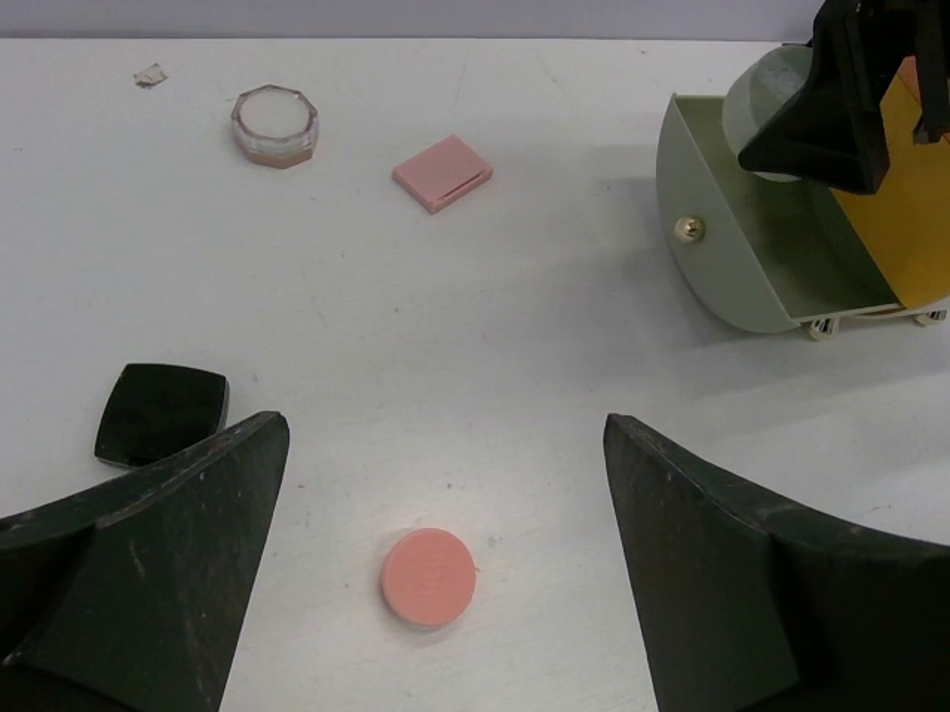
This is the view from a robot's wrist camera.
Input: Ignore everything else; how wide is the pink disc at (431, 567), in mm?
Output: about 54 millimeters
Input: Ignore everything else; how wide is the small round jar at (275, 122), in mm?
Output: about 66 millimeters
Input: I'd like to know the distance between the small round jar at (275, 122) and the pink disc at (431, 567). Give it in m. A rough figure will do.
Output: about 0.36 meters
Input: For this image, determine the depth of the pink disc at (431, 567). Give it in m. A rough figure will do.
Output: about 0.34 meters
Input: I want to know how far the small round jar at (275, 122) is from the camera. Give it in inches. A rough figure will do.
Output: about 18 inches
